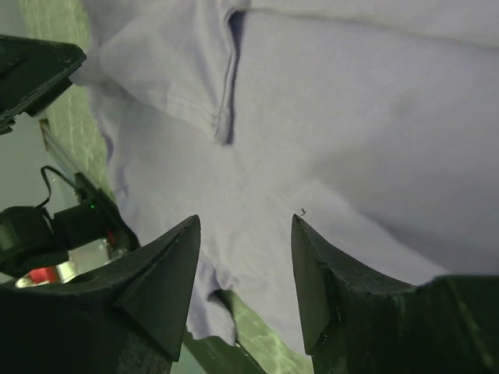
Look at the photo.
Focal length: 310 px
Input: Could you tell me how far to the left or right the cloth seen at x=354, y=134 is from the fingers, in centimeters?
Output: 5.3 cm to the right
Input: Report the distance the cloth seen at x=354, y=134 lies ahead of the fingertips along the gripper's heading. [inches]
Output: 1.3 in
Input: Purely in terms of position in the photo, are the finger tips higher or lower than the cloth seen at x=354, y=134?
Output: lower
